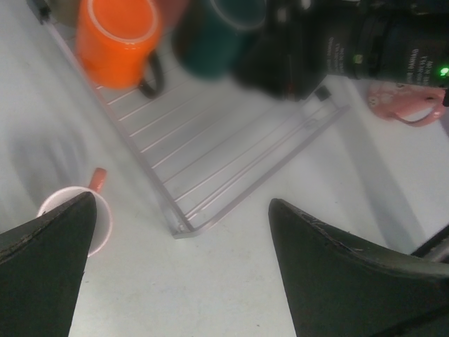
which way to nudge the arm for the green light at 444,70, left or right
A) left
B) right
B
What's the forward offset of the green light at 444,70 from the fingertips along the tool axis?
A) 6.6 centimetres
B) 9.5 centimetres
B
